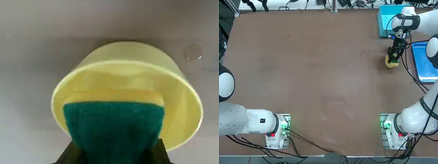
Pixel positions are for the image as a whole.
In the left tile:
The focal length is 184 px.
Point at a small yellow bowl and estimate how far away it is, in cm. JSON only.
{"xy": [175, 96], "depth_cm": 16.5}
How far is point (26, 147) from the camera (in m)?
0.285
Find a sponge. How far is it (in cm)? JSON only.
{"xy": [114, 129], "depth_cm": 11.2}
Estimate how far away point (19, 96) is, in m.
0.204
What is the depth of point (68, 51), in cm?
16.0
